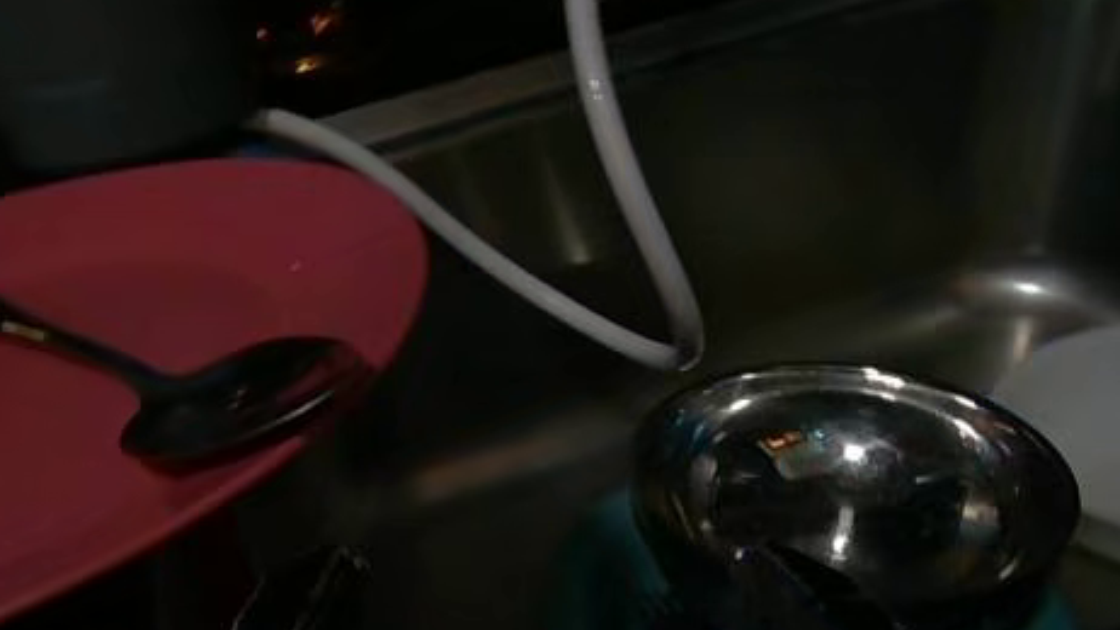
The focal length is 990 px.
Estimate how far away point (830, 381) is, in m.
0.432
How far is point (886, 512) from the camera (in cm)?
41.0
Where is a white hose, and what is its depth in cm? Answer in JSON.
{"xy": [602, 102], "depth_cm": 32.2}
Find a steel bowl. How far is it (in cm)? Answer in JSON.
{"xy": [903, 480], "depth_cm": 41.4}
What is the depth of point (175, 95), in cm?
37.0
